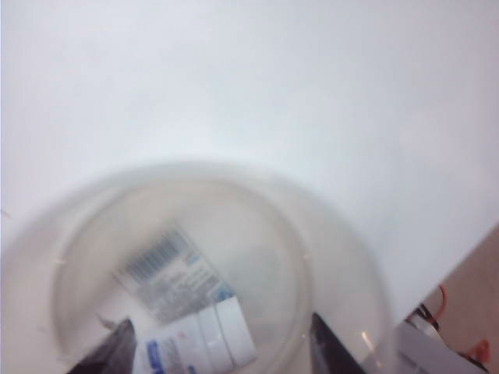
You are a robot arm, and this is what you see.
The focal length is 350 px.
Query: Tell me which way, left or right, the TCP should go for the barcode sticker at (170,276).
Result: left
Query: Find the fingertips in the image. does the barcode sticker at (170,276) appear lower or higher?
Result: higher
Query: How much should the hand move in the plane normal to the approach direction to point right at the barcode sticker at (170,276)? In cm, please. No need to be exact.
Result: left by 4; down by 5
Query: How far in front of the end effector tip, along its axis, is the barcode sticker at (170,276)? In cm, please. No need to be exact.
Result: 8
